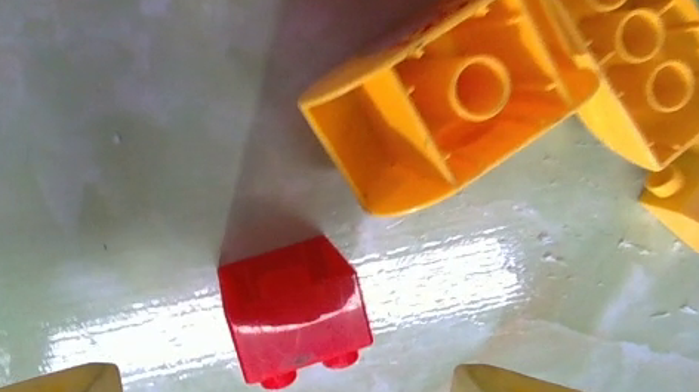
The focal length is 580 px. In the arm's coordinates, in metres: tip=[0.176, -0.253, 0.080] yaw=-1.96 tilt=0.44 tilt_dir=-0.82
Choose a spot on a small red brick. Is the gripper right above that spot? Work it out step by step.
Small red brick: at (293, 309)
Spot straight below the gripper: (245, 267)
Gap right in the image ≈ 0.010 m
Gap up in the image ≈ -0.008 m
Image right, in the arm's axes = (cos(yaw), sin(yaw)) = (cos(-1.96), sin(-1.96)) = (-0.379, -0.925)
Image up, in the arm's axes = (-sin(yaw), cos(yaw)) = (0.925, -0.379)
Move = gap right × image right + gap up × image up = 0.010 × (-0.379, -0.925) + (-0.008) × (0.925, -0.379) = (-0.011, -0.006) m
Target = tip + move = (0.176, -0.253) + (-0.011, -0.006) = (0.165, -0.259) m
Length of the move = √((-0.011)² + (-0.006)²) = 0.013 m
Lined up (within 0.02 m)? 0.013 < 0.02, so yes
